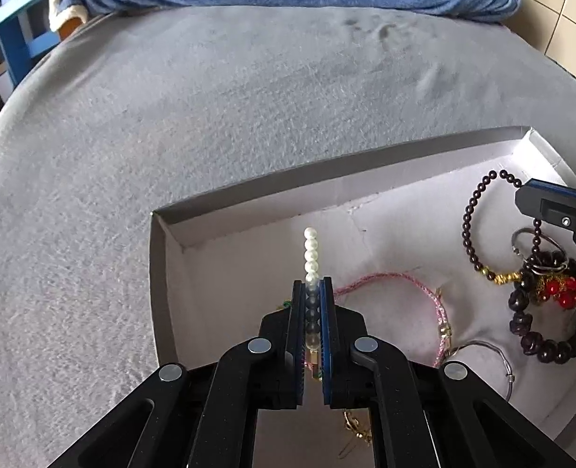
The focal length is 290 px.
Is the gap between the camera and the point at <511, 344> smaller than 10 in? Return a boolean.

True

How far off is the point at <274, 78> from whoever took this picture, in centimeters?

27

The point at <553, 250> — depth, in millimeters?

146

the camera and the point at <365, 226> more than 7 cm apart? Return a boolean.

True

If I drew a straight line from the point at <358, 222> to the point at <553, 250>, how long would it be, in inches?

6

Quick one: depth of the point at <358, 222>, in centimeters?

16

